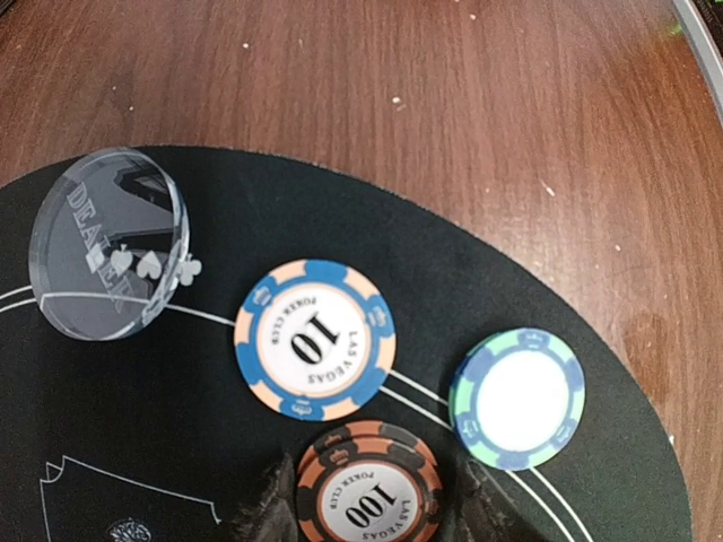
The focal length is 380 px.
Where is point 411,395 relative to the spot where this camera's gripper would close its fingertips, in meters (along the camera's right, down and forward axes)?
(0.010, -0.022, 0.007)

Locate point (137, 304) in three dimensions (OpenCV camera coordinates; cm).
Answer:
(-6.8, 0.6, 9.6)

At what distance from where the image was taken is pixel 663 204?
0.116m

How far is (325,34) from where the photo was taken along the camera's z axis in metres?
0.118

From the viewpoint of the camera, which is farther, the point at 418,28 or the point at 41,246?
the point at 418,28

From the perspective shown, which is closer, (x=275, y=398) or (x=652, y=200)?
(x=275, y=398)

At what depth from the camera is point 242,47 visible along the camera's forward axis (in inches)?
4.57

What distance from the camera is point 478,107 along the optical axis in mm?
116

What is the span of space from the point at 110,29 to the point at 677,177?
0.827 feet

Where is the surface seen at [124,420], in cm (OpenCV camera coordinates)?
(-7.5, 4.2, 9.5)

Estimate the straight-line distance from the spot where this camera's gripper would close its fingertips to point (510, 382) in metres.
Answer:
0.045

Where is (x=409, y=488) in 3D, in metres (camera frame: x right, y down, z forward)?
(0.010, 0.053, 0.088)

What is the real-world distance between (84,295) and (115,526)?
78mm

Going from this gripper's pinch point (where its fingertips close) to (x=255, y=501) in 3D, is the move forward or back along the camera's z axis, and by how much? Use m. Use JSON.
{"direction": "back", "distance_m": 0.023}

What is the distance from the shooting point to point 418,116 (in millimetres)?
115

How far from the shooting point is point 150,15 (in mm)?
117

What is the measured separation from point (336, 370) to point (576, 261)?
82 mm

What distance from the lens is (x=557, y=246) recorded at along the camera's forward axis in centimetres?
11.1

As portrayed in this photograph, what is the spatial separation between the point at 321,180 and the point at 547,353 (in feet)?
0.265

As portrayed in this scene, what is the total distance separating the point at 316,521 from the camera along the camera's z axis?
0.087 metres

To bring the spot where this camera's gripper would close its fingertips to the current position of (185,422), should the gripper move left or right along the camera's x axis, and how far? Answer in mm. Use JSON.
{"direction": "left", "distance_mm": 55}

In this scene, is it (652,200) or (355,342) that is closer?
(355,342)

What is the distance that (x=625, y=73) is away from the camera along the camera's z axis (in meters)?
0.124

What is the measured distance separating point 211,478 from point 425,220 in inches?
3.84

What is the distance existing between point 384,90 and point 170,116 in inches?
2.94
